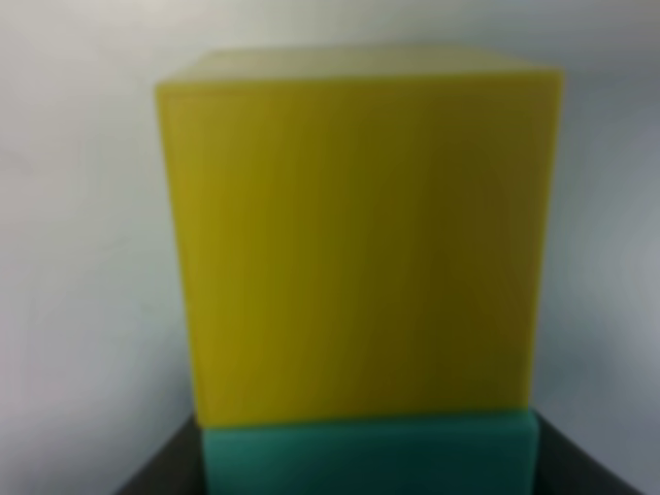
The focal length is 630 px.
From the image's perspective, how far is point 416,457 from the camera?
0.094m

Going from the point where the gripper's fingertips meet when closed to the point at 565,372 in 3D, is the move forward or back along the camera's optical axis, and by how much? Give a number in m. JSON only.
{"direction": "forward", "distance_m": 0.024}

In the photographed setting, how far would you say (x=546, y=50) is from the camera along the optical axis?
0.121 meters

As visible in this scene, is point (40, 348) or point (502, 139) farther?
point (40, 348)

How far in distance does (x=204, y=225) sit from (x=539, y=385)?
0.313 feet

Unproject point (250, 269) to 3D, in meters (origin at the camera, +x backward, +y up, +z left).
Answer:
(-0.085, -0.003, 0.011)

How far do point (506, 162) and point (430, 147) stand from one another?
0.011 meters

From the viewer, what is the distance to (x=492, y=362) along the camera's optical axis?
9.3cm

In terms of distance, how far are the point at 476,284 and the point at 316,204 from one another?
26mm

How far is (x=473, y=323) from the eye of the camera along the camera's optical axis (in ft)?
0.296

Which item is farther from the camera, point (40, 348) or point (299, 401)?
point (40, 348)

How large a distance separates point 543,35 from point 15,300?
11.6 centimetres

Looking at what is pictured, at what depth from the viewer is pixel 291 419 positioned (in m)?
0.093

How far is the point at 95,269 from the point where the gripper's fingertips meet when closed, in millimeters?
57

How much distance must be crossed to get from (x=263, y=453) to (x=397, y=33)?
78 mm

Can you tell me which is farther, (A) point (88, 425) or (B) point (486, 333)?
(A) point (88, 425)

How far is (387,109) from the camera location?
7.9 cm

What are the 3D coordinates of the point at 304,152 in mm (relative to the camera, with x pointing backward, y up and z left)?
(-80, 12, 3)

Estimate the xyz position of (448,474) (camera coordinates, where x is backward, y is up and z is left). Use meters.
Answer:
(-0.096, -0.034, -0.017)

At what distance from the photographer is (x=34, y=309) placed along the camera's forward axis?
12.8cm

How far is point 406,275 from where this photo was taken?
0.286 ft

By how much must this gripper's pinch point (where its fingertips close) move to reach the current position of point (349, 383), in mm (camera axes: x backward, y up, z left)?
(28, 10, 0)

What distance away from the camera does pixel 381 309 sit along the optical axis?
0.291 feet

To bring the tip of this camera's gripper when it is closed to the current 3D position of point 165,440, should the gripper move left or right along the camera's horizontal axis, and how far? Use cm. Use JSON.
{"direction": "left", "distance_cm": 3.2}
